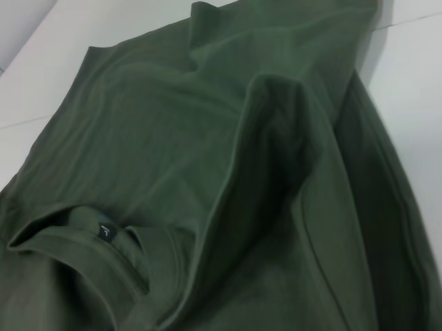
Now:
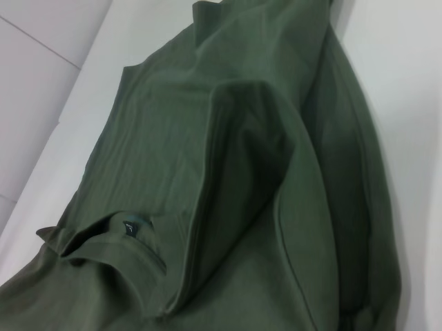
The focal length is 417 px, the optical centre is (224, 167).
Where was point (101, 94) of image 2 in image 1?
[19, 130]
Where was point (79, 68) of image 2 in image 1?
[3, 68]
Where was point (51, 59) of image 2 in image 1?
out of view
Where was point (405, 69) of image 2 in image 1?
out of view
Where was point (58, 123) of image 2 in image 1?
out of view
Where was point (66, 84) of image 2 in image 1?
out of view
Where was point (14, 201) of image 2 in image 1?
out of view
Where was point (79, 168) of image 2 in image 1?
out of view
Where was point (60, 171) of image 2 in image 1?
out of view
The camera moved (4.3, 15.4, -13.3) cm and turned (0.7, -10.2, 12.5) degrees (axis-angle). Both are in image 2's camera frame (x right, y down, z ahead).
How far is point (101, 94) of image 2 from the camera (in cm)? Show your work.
Same point in image 1: (19, 130)
Lens distortion: small
Without the rotation = (19, 130) rotated by (-0.7, 10.2, -12.5) degrees = (102, 172)
Shift in y = 172 − 94 = 78 px
Pixels from centre = 172 − 167 = 5 px
Depth = (focal length × move down − pixels from centre × move ahead) ÷ shift = (417 × 15.4 − 5 × (-13.3)) ÷ 78 = (6421.8 − (-66.5)) ÷ 78 = 6488.3 ÷ 78 = 83.2 cm
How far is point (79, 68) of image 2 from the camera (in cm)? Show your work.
Same point in image 1: (3, 68)
Lens distortion: small
Without the rotation = (3, 68) rotated by (-0.7, 10.2, -12.5) degrees = (77, 119)
Shift in y = 119 − 68 = 51 px
Pixels from centre = 119 − 167 = -48 px
Depth = (focal length × move down − pixels from centre × move ahead) ÷ shift = (417 × 15.4 − (-48) × (-13.3)) ÷ 51 = (6421.8 − 638.4) ÷ 51 = 5783.4 ÷ 51 = 113.4 cm
